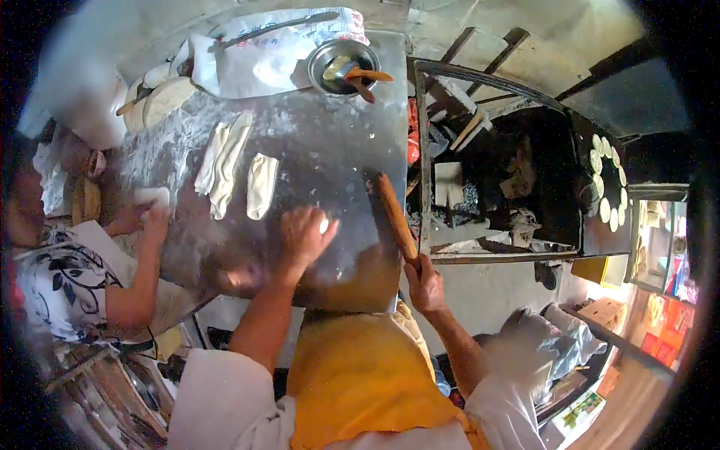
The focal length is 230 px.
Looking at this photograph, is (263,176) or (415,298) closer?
(415,298)

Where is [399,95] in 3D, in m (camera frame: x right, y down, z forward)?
(0.117, -0.342, 0.514)

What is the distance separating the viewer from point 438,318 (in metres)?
0.42

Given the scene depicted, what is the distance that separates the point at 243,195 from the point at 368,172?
313 millimetres

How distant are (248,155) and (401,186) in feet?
1.26

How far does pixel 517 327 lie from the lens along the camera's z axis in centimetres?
116.3

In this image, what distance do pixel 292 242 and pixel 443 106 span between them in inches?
39.79

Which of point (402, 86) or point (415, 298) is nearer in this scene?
point (415, 298)

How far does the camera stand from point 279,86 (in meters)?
0.50

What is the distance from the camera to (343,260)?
1.754 ft

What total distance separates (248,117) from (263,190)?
0.21 meters

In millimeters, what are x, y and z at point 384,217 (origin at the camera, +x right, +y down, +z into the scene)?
(70, -26, 524)

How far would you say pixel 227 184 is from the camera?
0.51 m

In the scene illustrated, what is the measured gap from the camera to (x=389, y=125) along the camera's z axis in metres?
0.51

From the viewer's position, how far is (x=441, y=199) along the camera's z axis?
3.592 ft

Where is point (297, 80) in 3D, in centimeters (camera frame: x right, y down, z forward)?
(-14.8, -39.0, 50.2)

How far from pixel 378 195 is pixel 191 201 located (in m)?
0.52

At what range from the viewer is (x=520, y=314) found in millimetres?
1179

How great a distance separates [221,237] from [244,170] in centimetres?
18.3

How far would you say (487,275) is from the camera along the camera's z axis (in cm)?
126.8
